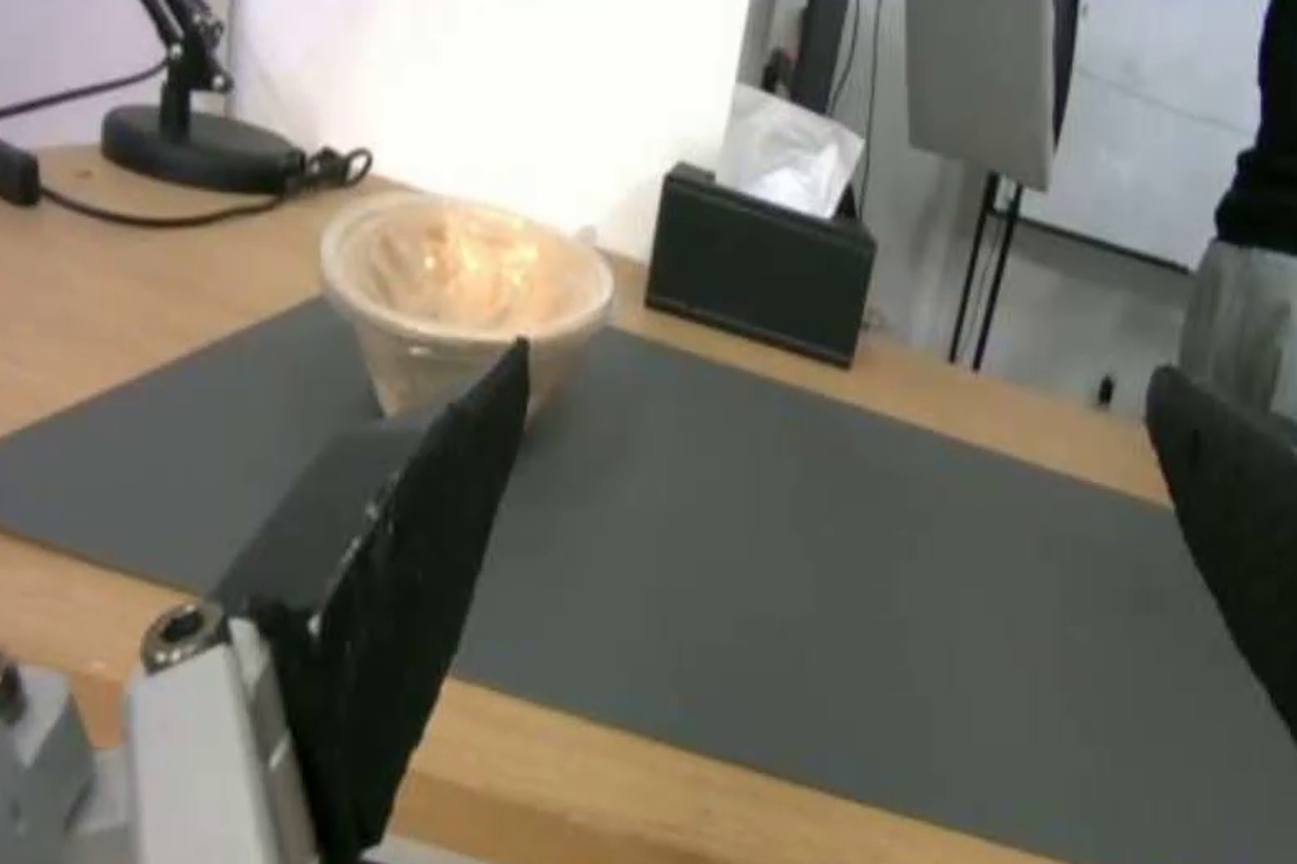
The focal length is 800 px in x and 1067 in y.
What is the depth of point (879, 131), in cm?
289.8
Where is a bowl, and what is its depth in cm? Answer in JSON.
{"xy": [465, 293], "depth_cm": 49.8}
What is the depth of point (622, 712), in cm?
29.4
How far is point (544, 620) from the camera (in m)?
0.325
